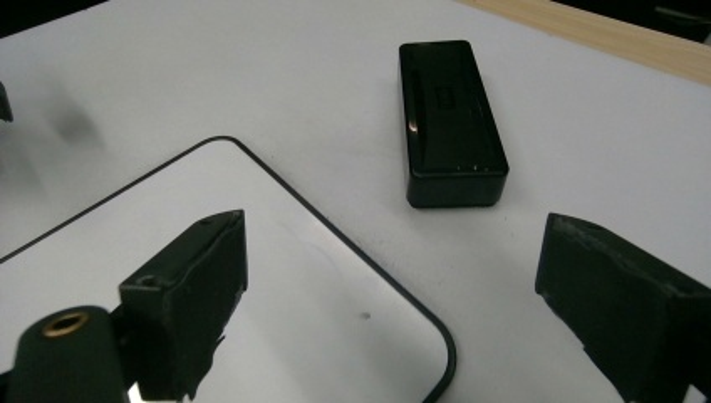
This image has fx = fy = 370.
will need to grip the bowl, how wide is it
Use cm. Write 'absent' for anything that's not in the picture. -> absent
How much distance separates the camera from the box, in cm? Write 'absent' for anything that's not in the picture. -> 19.9 cm
